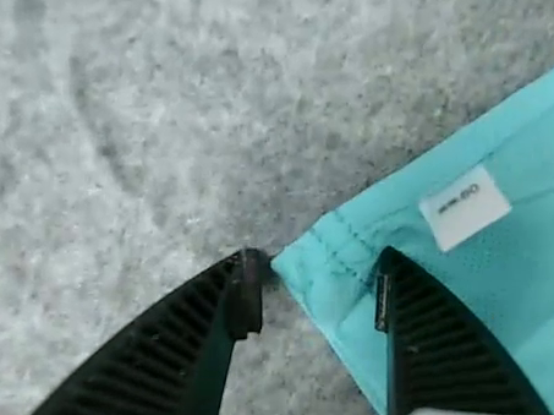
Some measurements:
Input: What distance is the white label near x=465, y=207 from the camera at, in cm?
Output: 12
